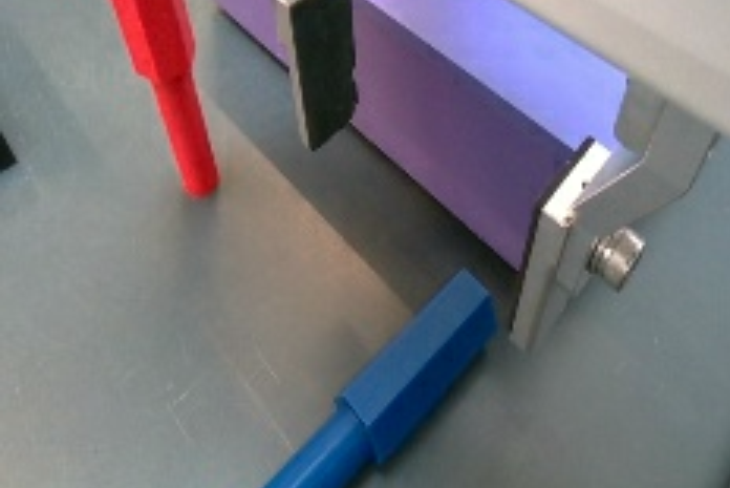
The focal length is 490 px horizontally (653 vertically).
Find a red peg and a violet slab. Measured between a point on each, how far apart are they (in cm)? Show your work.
Red peg: at (152, 51), depth ≈ 16.4 cm
Violet slab: at (473, 102), depth ≈ 16.8 cm
Offset across the image ≈ 10.9 cm
Depth offset = 16.8 − 16.4 = 0.4 cm
Distance = √(offset across the image² + depth offset²) = √(10.9² + 0.4²) = 10.9 cm
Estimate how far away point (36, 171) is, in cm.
21.6
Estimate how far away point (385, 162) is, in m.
0.223
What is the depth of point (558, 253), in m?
0.110
